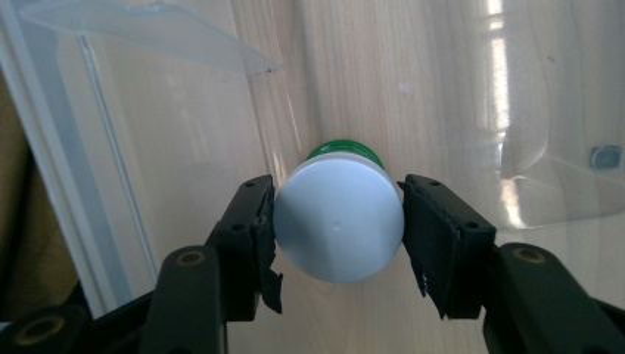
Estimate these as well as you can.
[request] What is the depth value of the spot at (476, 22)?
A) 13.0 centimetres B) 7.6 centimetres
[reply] A)
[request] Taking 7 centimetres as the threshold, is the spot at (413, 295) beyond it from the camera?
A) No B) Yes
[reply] B)
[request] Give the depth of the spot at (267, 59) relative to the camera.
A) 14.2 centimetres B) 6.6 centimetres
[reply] A)
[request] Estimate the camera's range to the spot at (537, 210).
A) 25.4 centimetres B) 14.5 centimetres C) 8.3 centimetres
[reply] B)
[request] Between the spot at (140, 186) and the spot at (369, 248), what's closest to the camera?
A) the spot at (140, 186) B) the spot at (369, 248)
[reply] B)
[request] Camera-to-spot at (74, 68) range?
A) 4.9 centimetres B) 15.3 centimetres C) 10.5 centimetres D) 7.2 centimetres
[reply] B)
